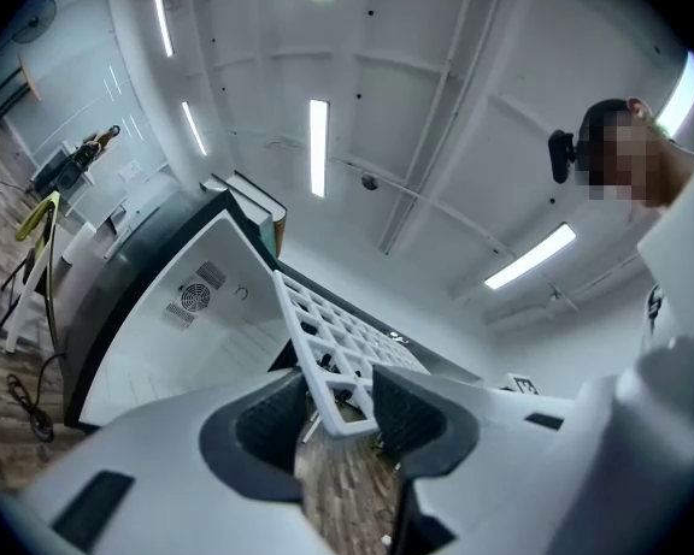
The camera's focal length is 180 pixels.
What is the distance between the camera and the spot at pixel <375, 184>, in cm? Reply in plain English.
The spot at pixel <375, 184> is at a depth of 177.3 centimeters.
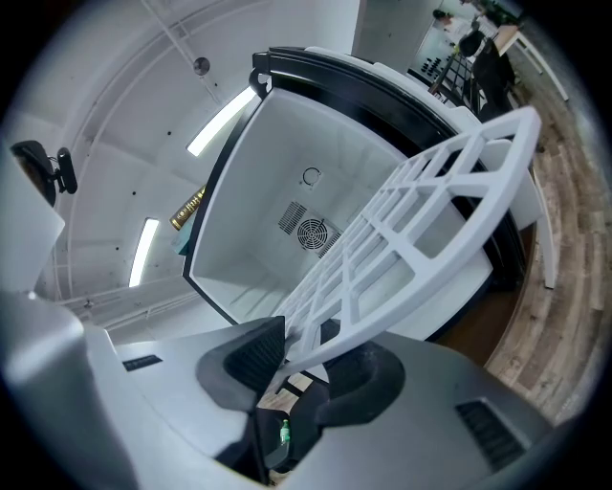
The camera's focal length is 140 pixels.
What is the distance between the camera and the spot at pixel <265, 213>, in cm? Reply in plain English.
The spot at pixel <265, 213> is at a depth of 37.6 centimeters.
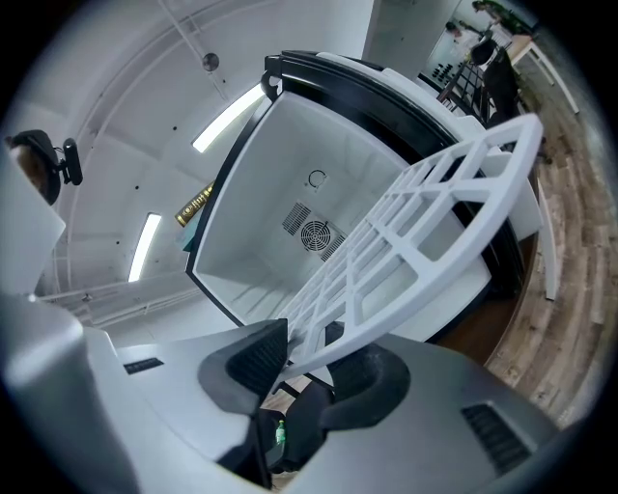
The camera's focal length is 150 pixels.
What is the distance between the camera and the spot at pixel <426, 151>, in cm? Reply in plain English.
The spot at pixel <426, 151> is at a depth of 10.7 centimeters.
